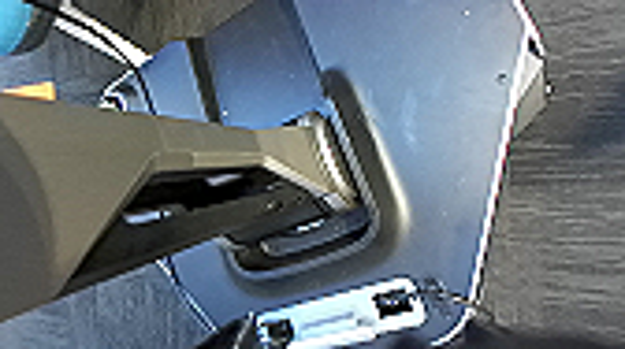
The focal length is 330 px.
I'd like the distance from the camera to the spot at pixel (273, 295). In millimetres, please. 448
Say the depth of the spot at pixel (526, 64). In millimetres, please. 354
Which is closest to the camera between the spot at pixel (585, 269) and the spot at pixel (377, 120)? spot at pixel (377, 120)
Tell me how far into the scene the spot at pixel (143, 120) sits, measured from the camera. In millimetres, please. 169
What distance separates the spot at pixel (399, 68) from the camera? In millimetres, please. 400
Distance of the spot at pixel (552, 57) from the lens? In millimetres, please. 560
